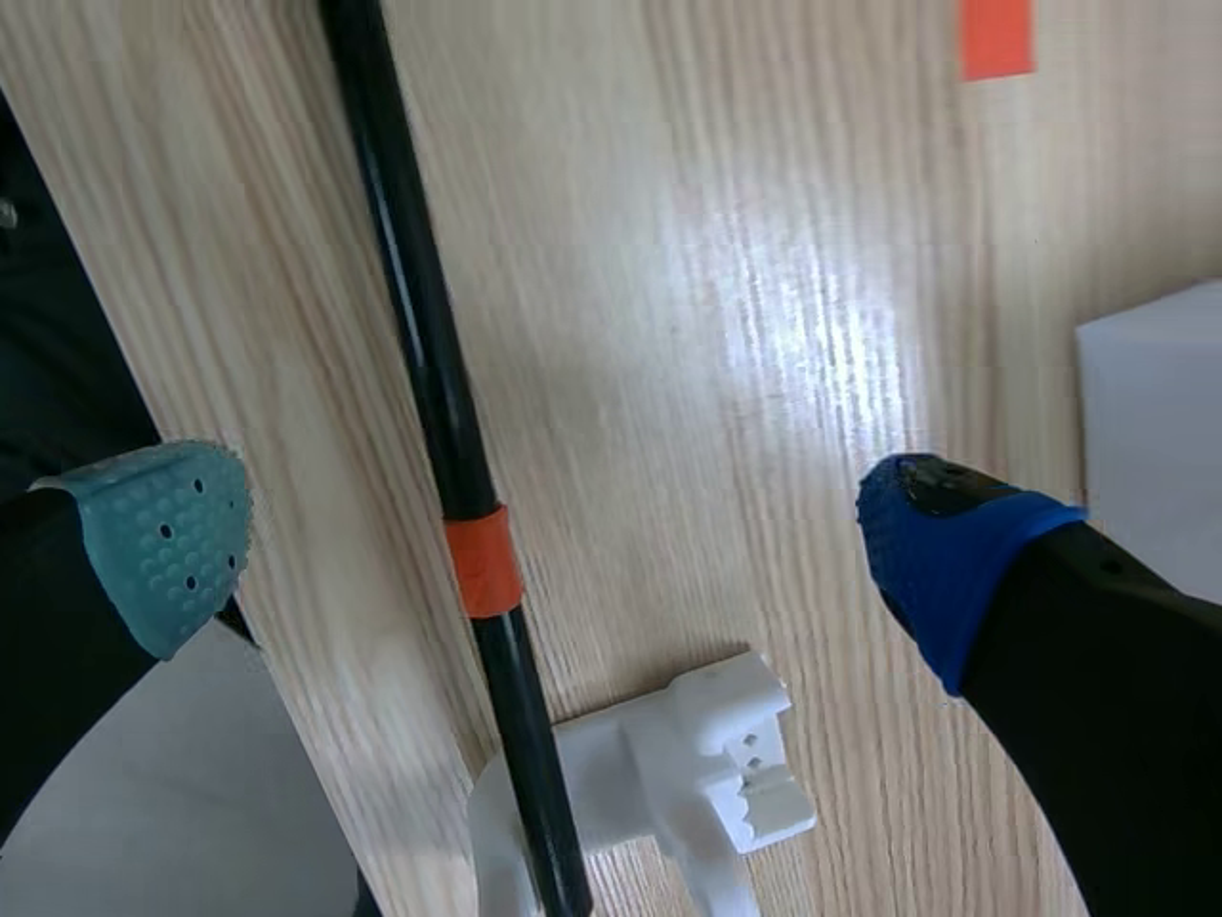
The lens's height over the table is 0.17m.
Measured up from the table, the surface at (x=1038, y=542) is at 0.11m.
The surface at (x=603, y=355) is 0.00m above the table.
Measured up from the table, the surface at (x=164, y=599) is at 0.07m.
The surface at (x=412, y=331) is 0.02m above the table.
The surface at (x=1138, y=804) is 0.13m above the table.
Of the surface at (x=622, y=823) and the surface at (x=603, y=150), the surface at (x=603, y=150) is lower.
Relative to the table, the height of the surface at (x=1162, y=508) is 0.03m.
